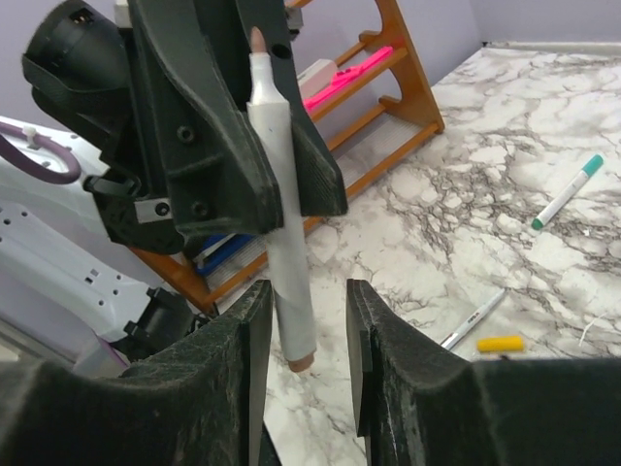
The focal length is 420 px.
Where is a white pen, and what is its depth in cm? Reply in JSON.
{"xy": [268, 107], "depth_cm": 12.4}
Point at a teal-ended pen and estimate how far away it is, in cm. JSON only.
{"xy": [591, 167], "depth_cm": 49.0}
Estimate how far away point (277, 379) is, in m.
0.506
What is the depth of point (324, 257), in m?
0.623
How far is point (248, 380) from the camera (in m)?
0.093
